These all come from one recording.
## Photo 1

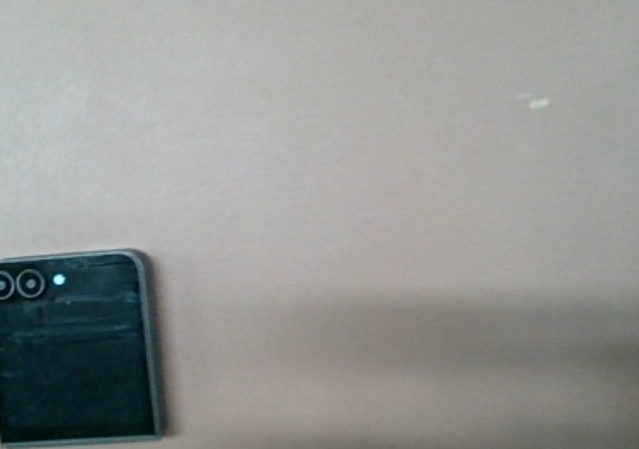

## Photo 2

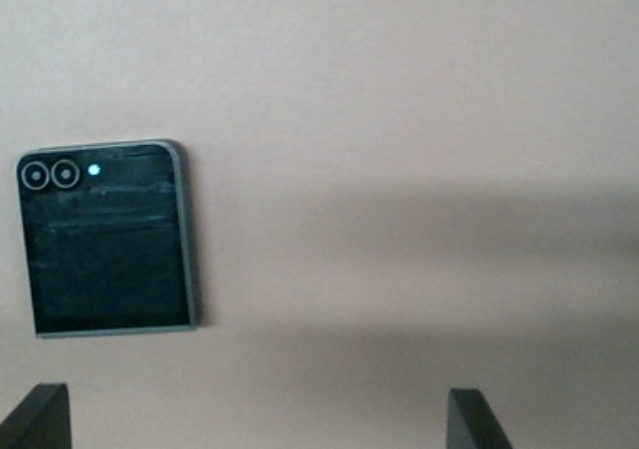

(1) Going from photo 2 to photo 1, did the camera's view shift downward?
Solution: no
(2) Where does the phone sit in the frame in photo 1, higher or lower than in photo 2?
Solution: lower
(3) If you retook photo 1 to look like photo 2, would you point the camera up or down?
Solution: down
